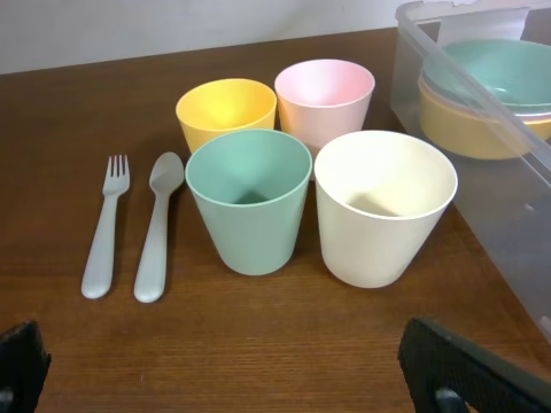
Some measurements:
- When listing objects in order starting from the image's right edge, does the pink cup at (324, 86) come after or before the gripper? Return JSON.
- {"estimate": "before"}
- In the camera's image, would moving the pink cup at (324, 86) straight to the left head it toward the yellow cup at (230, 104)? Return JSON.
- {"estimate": "yes"}
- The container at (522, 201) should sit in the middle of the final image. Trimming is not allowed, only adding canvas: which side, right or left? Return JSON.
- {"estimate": "right"}
